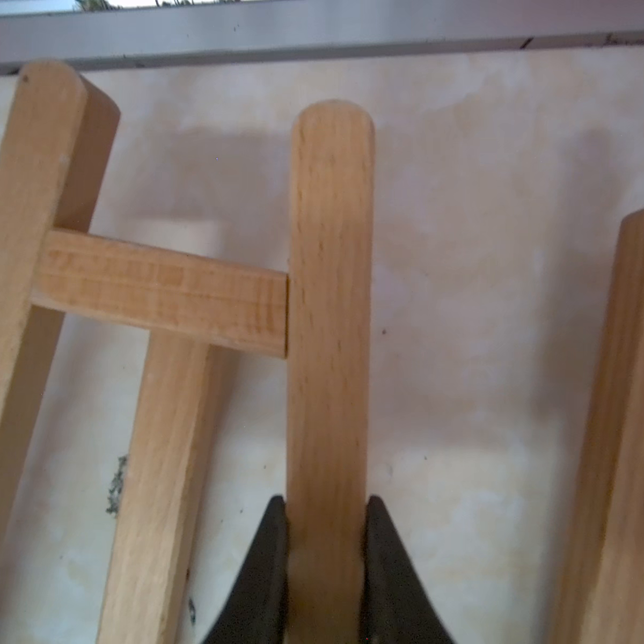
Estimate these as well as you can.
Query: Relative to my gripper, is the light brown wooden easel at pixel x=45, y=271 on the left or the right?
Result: Left.
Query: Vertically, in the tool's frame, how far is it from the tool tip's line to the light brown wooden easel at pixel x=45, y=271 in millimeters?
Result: Up: 56mm.
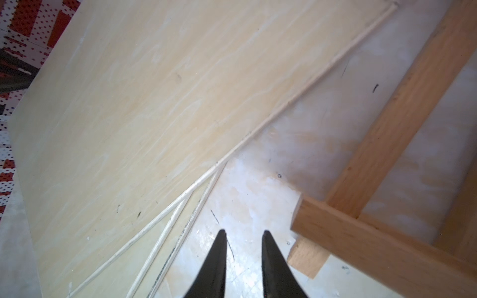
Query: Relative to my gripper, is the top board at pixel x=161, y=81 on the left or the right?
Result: Left.
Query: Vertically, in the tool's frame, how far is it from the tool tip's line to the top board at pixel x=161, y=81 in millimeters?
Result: Up: 65mm.
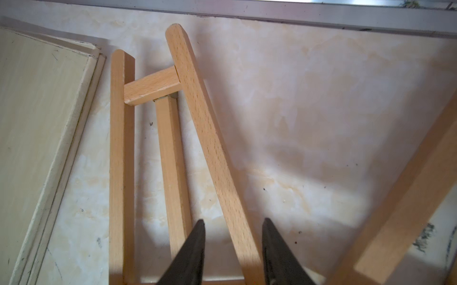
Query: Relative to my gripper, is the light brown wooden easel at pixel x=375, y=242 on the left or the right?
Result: Right.
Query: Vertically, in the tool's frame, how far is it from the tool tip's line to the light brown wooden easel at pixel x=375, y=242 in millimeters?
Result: Down: 20mm.
